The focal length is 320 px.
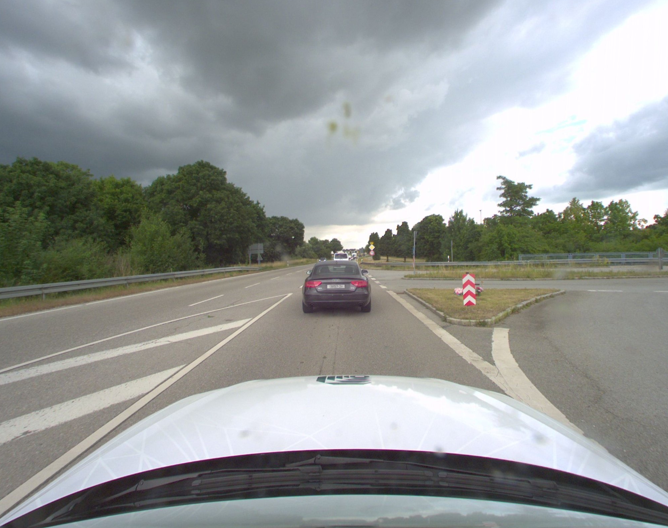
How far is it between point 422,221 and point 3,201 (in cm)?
5632

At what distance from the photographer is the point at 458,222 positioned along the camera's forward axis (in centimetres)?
5204

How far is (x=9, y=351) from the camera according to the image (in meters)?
5.61

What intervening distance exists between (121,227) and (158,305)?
105 feet

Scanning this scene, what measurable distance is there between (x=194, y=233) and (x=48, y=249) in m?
20.2

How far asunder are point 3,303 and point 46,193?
20.4m

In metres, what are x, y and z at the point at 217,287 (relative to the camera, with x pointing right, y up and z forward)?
(-6.05, -1.18, 16.95)

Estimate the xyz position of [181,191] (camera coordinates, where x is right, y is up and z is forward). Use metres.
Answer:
(-15.61, 7.34, 33.15)

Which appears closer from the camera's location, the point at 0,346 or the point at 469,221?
the point at 0,346

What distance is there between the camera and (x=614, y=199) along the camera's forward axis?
43277 mm

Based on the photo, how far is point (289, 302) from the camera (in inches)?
429

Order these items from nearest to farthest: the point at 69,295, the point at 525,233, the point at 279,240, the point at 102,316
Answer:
1. the point at 102,316
2. the point at 69,295
3. the point at 525,233
4. the point at 279,240

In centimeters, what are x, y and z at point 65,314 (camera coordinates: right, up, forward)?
(-742, -138, 911)

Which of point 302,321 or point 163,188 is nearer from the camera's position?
point 302,321

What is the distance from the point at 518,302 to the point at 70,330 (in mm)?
11038

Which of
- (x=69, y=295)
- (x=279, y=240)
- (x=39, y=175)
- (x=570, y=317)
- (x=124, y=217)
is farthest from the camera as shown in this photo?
(x=279, y=240)

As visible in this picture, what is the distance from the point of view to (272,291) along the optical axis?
47.8ft

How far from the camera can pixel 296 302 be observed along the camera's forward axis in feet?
35.9

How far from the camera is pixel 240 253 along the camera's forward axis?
42774mm

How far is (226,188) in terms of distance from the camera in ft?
114

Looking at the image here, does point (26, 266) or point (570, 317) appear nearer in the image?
point (570, 317)

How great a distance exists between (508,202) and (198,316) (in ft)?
120

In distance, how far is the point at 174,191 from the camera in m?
34.3
